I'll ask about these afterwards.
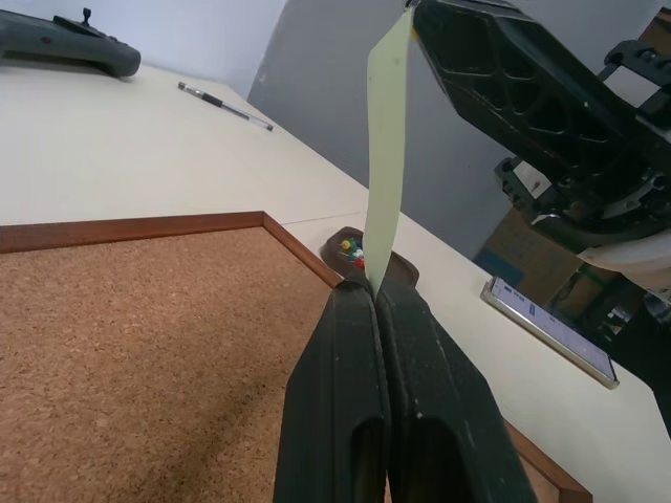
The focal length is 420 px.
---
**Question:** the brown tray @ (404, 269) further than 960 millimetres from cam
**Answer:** no

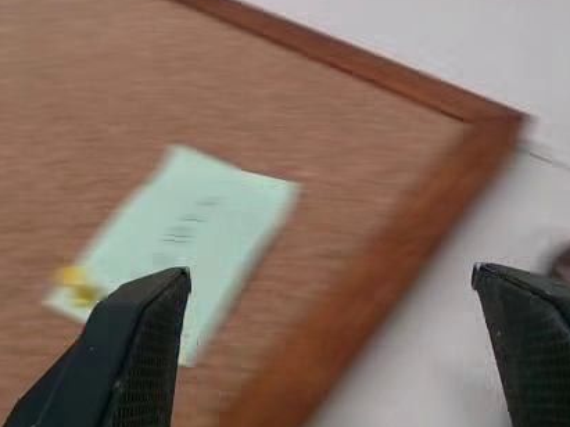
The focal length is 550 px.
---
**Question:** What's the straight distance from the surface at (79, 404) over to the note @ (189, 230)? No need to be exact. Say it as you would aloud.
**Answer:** one hundred twenty-five millimetres

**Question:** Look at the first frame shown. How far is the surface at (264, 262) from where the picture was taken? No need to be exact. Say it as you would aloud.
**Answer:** two hundred eighty-five millimetres

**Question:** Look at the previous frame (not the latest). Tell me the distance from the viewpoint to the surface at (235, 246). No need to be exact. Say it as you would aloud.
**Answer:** two hundred eighty-four millimetres

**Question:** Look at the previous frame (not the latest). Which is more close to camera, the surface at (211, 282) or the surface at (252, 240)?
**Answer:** the surface at (211, 282)

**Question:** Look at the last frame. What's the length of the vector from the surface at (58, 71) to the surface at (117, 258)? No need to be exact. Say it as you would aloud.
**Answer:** one hundred seventeen millimetres

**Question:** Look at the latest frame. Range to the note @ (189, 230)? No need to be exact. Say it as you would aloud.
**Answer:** one hundred eighty-five millimetres

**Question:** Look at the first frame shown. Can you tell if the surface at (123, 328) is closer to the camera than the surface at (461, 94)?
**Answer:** no

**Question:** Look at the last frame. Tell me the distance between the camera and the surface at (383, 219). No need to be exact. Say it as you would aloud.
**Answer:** one hundred ninety millimetres

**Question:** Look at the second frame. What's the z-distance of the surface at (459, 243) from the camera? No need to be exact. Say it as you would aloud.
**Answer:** one hundred ninety-two millimetres

